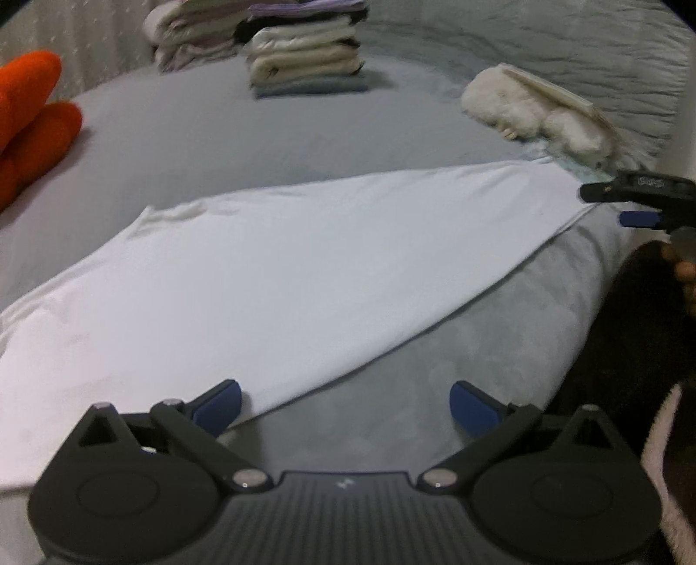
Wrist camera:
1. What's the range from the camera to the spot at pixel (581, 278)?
21.7 centimeters
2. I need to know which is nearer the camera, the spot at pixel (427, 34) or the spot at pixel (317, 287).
the spot at pixel (317, 287)
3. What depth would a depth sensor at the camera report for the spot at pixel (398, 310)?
18.4 centimeters
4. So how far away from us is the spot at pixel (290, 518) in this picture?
4.7 centimeters
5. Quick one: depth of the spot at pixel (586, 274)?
22.1 centimeters
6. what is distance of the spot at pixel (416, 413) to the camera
14.7 centimeters
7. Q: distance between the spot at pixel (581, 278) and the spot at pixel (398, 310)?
17.2 centimeters
